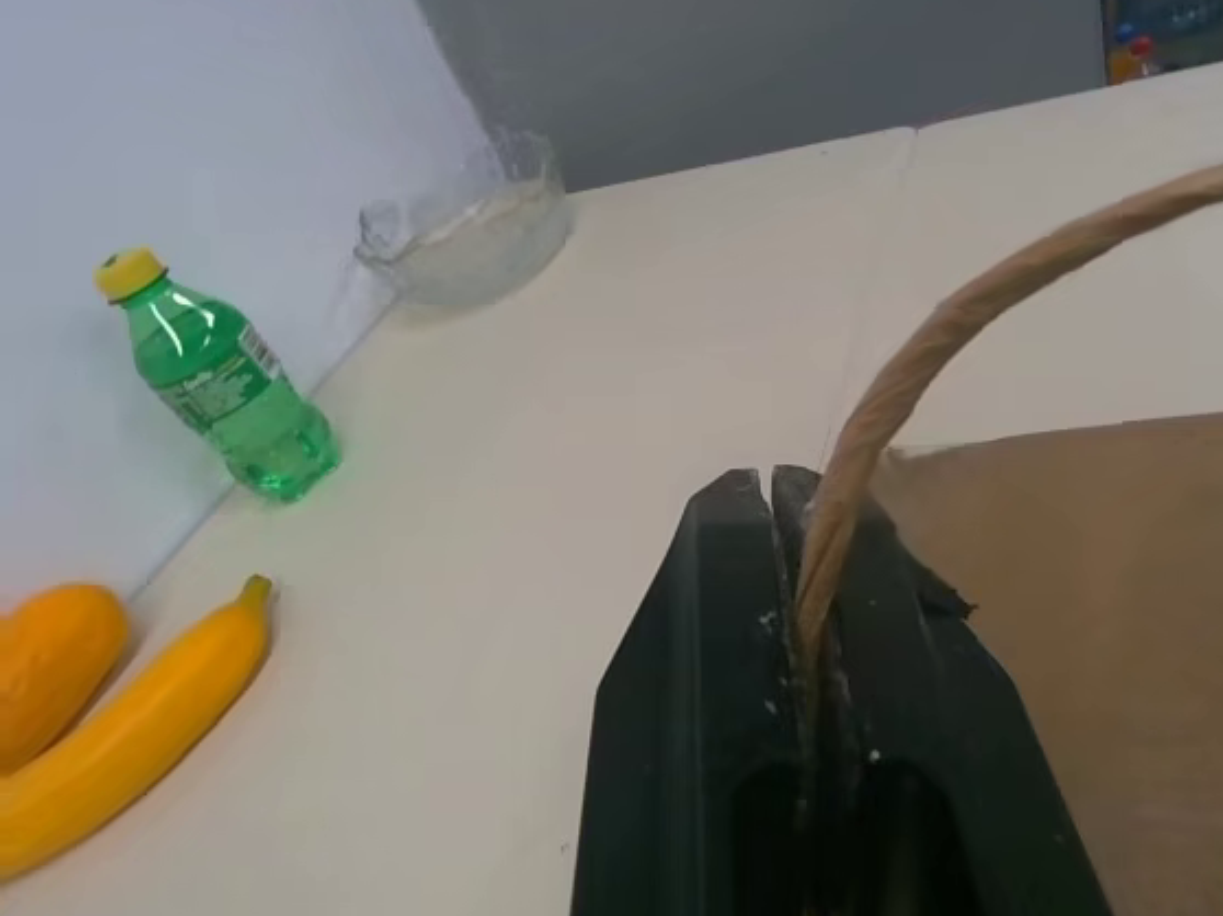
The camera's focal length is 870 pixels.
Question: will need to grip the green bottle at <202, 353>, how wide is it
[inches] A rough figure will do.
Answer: 2 inches

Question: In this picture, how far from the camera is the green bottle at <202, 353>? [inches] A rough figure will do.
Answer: 18 inches

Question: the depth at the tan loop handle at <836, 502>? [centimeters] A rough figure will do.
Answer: 7 centimeters

